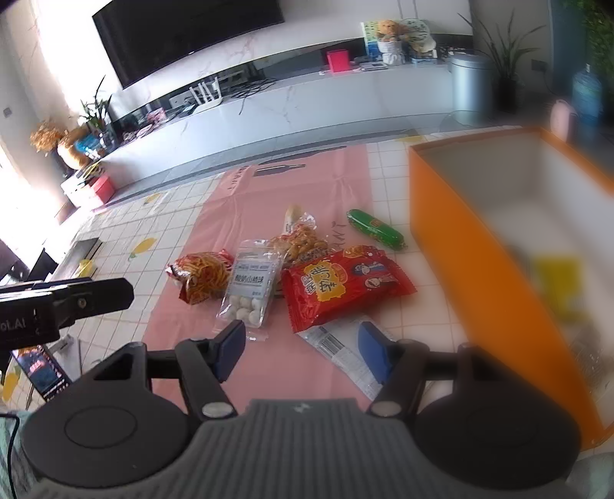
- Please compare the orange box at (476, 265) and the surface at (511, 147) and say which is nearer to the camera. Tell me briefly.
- The orange box at (476, 265) is nearer.
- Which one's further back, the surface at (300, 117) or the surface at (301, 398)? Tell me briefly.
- The surface at (300, 117), I'd say.
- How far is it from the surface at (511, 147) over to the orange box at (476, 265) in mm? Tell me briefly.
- Straight line: 198 millimetres.
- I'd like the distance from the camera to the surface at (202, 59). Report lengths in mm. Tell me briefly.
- 1442 millimetres, roughly.
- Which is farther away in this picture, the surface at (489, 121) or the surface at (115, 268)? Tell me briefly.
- the surface at (489, 121)
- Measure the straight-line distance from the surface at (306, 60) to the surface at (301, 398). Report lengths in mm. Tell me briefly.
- The distance is about 1862 millimetres.
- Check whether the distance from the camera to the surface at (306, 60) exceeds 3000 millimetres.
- nope
